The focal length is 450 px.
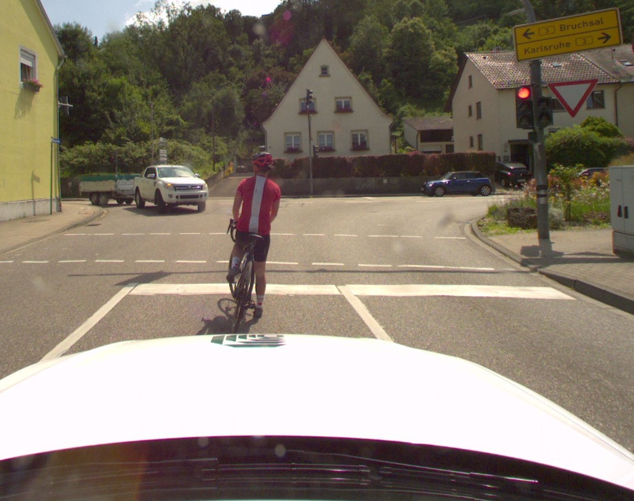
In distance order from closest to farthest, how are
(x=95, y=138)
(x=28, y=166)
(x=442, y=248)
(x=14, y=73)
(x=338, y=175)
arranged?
(x=442, y=248) → (x=14, y=73) → (x=28, y=166) → (x=338, y=175) → (x=95, y=138)

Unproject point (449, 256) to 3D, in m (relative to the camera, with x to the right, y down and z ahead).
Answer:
(2.16, 0.04, 8.23)

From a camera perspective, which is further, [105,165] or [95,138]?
[95,138]

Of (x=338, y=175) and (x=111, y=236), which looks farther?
(x=338, y=175)

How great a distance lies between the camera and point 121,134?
1274 inches

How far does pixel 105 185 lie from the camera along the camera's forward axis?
19952mm

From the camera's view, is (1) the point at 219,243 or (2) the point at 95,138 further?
(2) the point at 95,138

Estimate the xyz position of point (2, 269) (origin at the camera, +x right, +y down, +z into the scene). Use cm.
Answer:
(-520, 37, 679)

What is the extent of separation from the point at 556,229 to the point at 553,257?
3.49m

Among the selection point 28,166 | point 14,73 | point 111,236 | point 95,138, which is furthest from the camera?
point 95,138

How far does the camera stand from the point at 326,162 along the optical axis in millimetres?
29307

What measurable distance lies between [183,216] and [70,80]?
103 feet

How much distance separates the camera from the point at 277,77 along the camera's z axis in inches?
2497

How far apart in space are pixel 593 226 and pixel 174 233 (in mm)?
9626

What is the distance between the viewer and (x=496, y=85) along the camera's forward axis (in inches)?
1365

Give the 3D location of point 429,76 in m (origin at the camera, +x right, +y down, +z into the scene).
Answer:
(16.44, -25.70, 66.90)

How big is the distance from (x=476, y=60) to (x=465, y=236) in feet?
107

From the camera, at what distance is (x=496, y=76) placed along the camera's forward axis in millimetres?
35612

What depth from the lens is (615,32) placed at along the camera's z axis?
905 centimetres

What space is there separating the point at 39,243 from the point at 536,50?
11392 mm

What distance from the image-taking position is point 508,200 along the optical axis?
13.7 meters

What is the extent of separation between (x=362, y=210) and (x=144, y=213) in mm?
8038

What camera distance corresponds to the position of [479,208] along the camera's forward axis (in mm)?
17319
